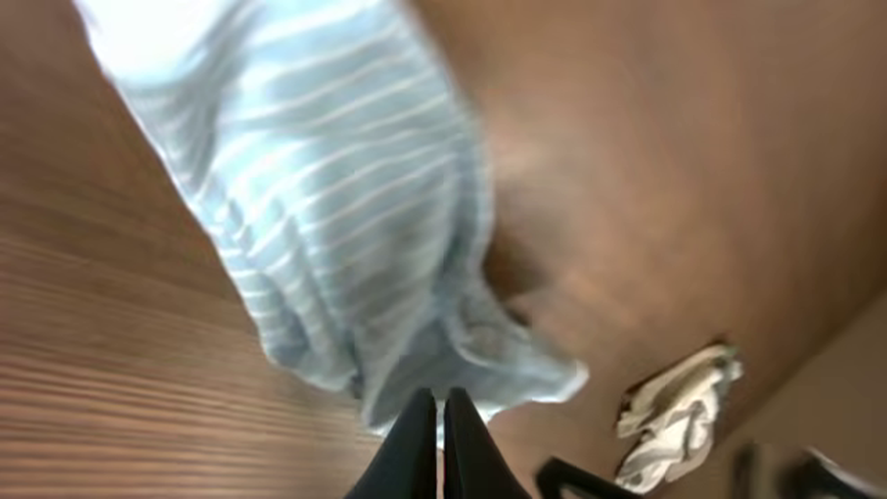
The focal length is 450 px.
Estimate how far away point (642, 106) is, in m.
0.227
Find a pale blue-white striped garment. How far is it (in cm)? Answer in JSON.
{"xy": [291, 96], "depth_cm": 14.0}
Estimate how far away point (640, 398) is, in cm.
42.9
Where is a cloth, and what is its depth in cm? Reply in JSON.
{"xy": [672, 408], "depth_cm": 45.4}
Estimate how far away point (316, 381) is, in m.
0.199
